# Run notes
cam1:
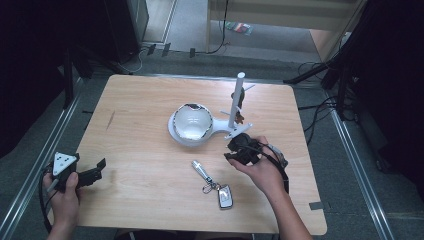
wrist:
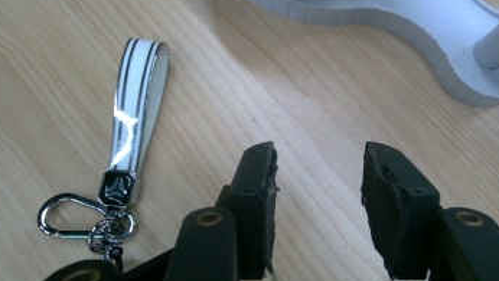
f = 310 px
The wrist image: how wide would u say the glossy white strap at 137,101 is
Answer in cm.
Around 2.0 centimeters, I'd say.
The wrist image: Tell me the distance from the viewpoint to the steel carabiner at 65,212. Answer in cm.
Roughly 15.9 centimeters from the viewpoint.
